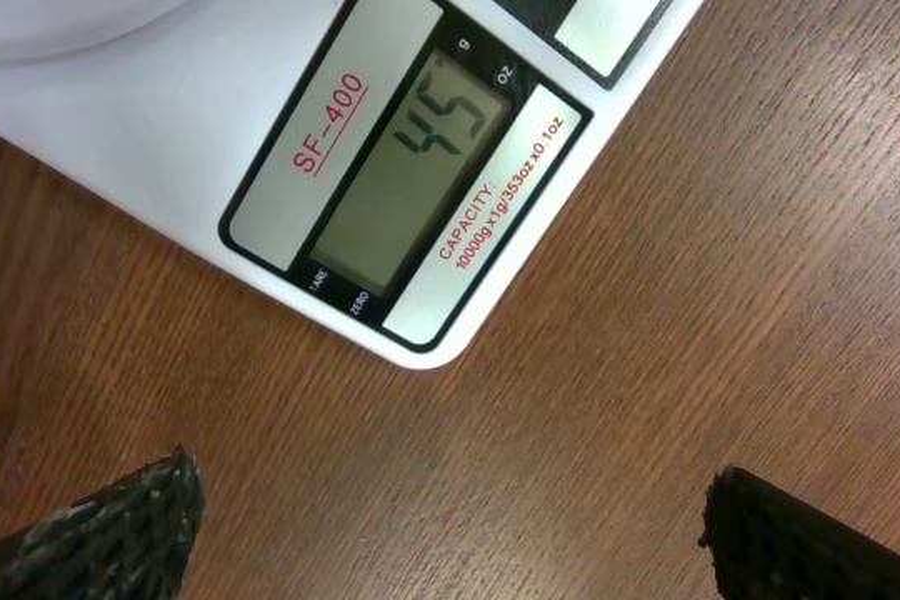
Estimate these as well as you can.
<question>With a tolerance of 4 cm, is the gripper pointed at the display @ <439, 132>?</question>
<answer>no</answer>
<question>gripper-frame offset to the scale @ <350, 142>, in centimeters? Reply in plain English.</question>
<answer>Using the gripper's own axes, the move from the fingertips to the scale @ <350, 142> is 2.3 cm to the left, 5.2 cm up and 4.7 cm forward.</answer>
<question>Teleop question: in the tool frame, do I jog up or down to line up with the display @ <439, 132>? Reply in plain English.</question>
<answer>To aim directly at the display @ <439, 132>, the end effector must shift, in its own frame, up.</answer>
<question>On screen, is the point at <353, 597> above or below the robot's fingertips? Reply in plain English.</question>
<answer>The point at <353, 597> appears below the robot's fingertips in the camera image.</answer>
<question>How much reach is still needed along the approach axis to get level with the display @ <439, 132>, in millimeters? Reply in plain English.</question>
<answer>Only counting the approach direction, the display @ <439, 132> is forward of the fingertip plane by 50 mm.</answer>
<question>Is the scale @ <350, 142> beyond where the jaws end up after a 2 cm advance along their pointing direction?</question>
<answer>yes</answer>
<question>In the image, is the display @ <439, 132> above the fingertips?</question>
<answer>Yes.</answer>
